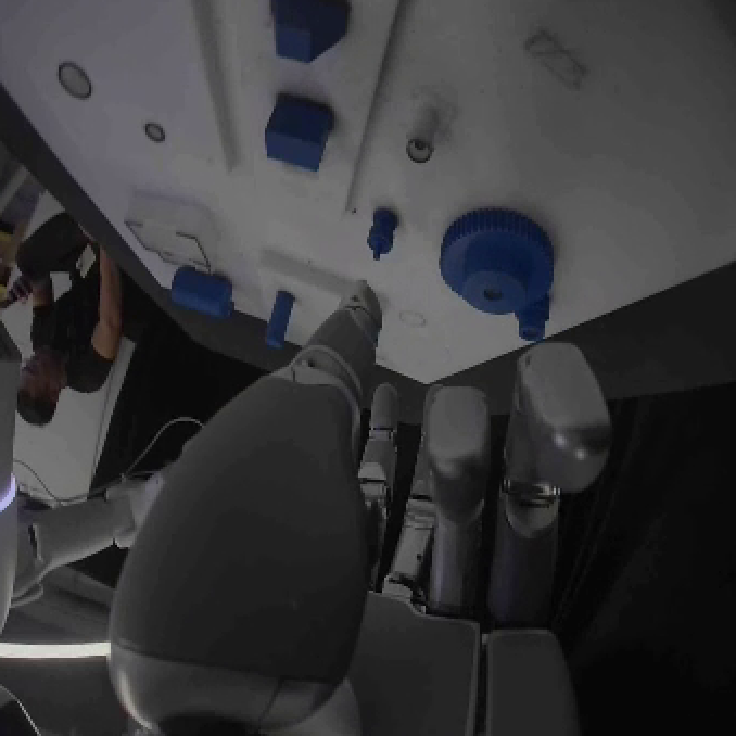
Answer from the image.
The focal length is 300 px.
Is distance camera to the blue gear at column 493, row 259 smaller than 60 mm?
no
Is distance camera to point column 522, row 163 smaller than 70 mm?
no
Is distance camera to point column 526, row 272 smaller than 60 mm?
no
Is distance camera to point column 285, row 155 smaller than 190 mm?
yes
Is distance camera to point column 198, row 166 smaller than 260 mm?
yes
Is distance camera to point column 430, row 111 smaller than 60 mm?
no
